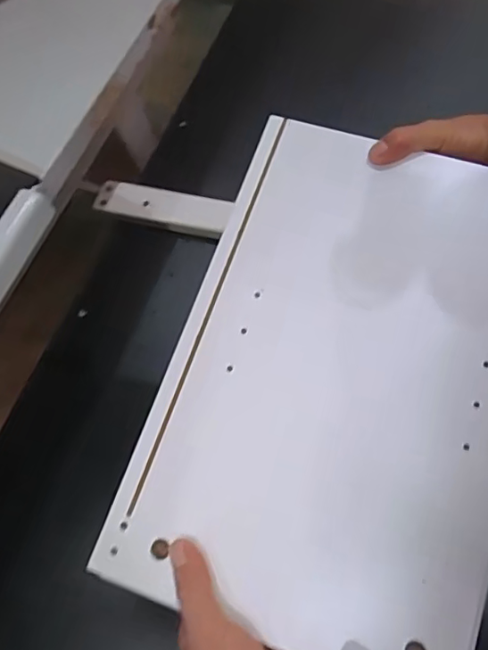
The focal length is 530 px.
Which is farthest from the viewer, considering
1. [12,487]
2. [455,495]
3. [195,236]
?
[12,487]

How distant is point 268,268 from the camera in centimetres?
44.7

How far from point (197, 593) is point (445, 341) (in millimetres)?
256

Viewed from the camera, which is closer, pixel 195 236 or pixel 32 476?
pixel 195 236

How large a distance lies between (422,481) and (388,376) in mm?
80

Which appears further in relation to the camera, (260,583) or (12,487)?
(12,487)

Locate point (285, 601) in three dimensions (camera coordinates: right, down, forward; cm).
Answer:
(3.5, 18.7, 39.2)

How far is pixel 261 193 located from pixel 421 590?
0.326 m

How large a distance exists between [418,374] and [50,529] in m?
0.606

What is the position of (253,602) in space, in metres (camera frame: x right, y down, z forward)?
(0.013, 0.187, 0.395)

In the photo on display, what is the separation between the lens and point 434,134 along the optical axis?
0.428 metres

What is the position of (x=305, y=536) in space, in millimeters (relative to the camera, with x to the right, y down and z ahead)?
(50, 148, 400)

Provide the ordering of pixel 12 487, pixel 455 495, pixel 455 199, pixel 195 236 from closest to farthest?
pixel 455 495 → pixel 455 199 → pixel 195 236 → pixel 12 487

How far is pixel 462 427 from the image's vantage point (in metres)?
0.390

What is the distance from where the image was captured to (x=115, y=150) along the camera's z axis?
1.193m

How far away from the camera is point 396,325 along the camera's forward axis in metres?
0.421

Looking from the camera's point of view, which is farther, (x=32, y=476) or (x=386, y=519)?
(x=32, y=476)

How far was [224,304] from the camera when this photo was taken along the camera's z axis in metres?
0.449

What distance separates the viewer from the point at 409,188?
0.433m

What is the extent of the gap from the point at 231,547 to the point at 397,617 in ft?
0.409

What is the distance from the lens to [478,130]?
1.392 ft

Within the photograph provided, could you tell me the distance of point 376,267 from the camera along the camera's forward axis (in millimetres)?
433

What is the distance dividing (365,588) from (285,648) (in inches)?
2.63
